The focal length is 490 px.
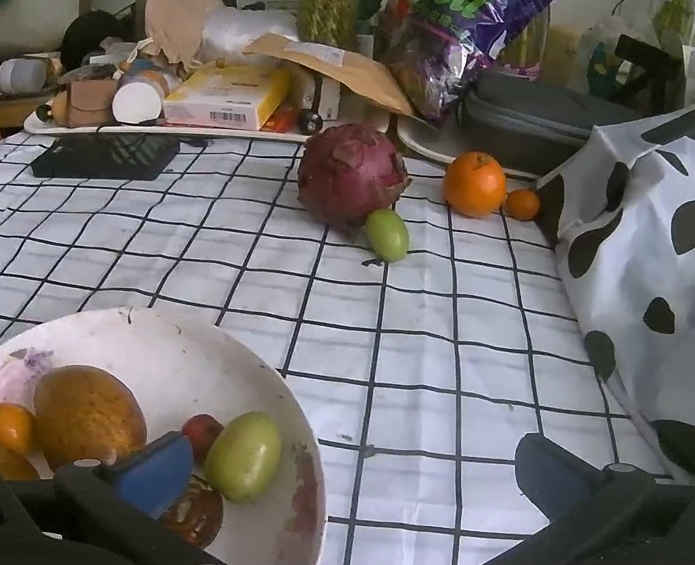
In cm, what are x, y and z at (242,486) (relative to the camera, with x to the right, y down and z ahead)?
(-4.2, 8.1, 18.1)

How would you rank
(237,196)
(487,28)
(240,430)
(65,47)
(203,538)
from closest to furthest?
1. (203,538)
2. (240,430)
3. (237,196)
4. (487,28)
5. (65,47)

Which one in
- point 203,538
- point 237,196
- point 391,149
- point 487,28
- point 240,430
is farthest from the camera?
point 487,28

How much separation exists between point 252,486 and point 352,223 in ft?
0.689

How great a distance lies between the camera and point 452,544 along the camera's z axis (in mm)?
191

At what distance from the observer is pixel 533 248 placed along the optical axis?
14.45 inches

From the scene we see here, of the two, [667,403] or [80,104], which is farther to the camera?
[80,104]

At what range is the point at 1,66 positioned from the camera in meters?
0.763

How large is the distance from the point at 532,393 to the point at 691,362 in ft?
0.327

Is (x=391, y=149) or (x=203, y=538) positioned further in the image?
(x=391, y=149)

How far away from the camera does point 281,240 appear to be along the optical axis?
352 millimetres

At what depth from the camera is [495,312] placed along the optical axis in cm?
30.7

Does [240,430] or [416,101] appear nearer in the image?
[240,430]

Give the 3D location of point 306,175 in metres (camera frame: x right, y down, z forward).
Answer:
(-0.029, -0.075, 0.341)

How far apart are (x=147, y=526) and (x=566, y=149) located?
43.0 cm

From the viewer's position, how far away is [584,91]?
1.774 feet

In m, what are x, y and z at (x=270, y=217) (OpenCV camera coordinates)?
(-0.059, -0.050, 0.373)

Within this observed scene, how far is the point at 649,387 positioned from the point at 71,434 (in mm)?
305

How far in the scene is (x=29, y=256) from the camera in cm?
32.1

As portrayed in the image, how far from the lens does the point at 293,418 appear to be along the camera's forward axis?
20.4cm

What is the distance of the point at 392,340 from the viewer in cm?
28.3

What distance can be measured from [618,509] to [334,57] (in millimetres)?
491

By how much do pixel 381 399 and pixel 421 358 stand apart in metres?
0.037
